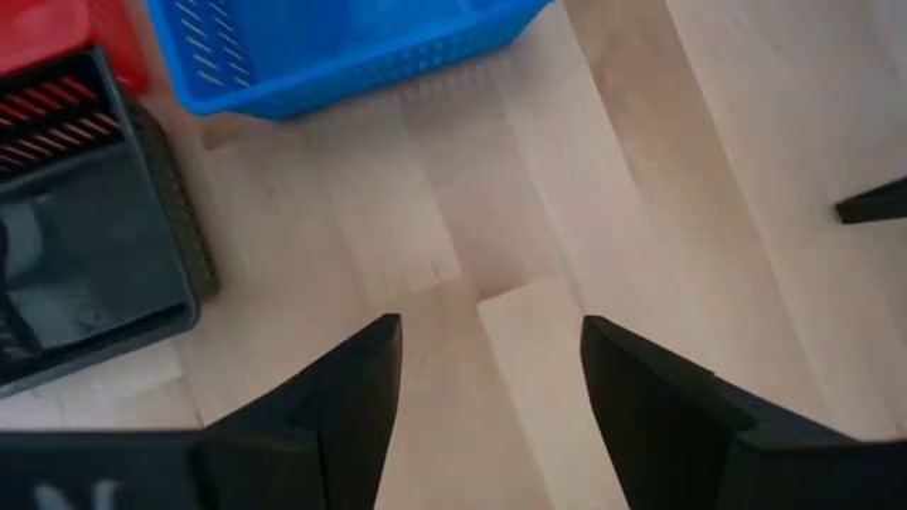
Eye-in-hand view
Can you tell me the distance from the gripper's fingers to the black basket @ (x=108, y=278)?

The fingertips are 20.7 cm from the black basket @ (x=108, y=278).

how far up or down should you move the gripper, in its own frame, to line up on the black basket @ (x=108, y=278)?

The up/down move of the end effector in its own frame that lines it up with the black basket @ (x=108, y=278) is 3.1 cm down.

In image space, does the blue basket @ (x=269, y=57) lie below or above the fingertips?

In the frame, the blue basket @ (x=269, y=57) is above the fingertips.

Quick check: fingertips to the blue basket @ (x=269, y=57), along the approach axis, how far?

14.3 cm ahead.

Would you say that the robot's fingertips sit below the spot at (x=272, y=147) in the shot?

Yes.

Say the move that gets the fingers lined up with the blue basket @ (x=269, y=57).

9.9 cm to the left and 6.8 cm up to line up with the blue basket @ (x=269, y=57).

